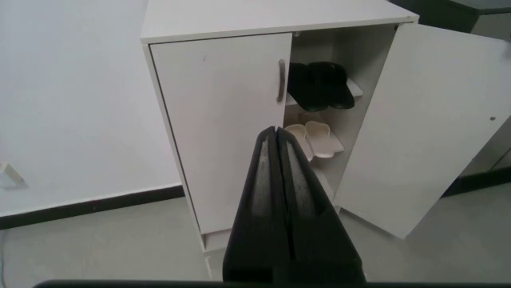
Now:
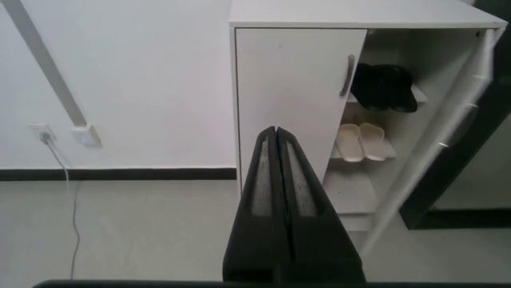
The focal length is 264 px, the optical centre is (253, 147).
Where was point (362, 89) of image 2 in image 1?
[300, 90]
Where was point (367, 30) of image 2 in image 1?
[292, 33]
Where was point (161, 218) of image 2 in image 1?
[112, 253]
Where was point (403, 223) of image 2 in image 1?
hidden
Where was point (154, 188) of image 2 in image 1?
[100, 221]
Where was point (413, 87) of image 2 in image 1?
[349, 82]
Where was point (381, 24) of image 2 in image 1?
[304, 26]
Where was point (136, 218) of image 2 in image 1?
[82, 259]
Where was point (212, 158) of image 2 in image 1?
[161, 177]
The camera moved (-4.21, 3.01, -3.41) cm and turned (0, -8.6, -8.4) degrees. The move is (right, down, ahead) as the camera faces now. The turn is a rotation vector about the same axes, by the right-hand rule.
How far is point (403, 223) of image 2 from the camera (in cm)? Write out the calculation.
Same point in image 1: hidden, so can't triangulate
Depth ≈ 101.7 cm
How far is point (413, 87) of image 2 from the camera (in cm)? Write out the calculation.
Same point in image 1: (349, 82)
Lens distortion: small
Without the rotation = (349, 82) rotated by (0, 8.6, 8.4) degrees = (406, 96)
Shift in y = 96 − 87 = 9 px, too small to triangulate
Depth ≈ 68.3 cm
